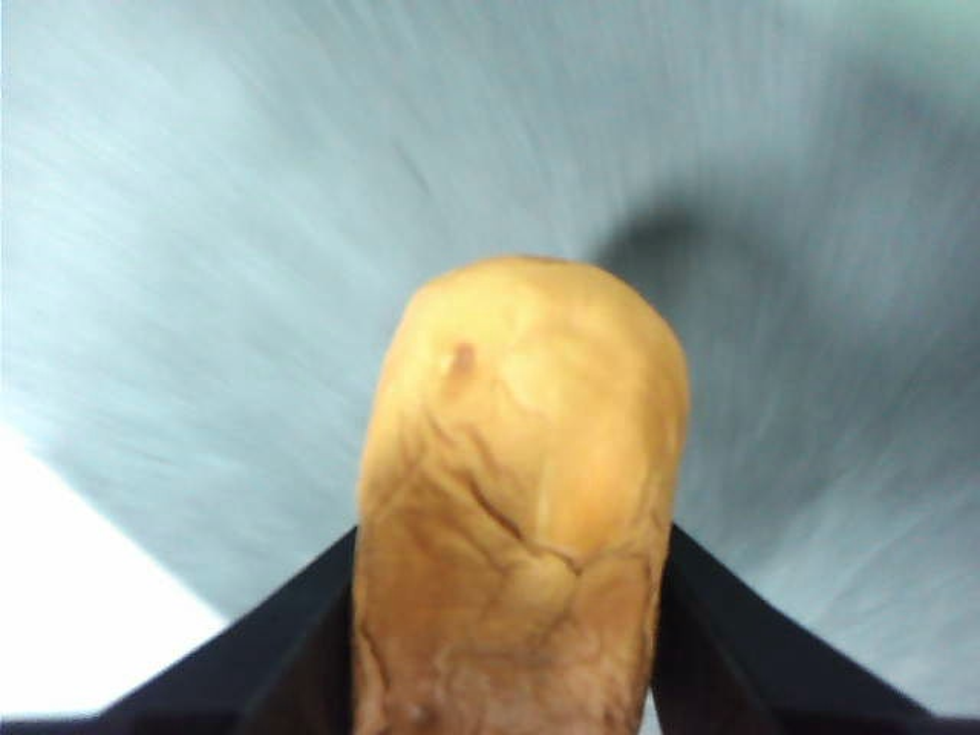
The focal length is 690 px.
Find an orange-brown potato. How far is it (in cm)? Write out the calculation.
Location: (525, 443)
Edge pixels: (361, 484), (669, 525)
Size in pixels = sqrt((669 - 361)^2 + (525 - 484)^2) = 311 px
Actual size: about 4.1 cm
Distance = focal length * actual size / size in pixels = 690 * 4.1 / 311 = 9.1 cm
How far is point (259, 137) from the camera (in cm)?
19.5
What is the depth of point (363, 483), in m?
0.095
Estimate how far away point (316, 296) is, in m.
0.198
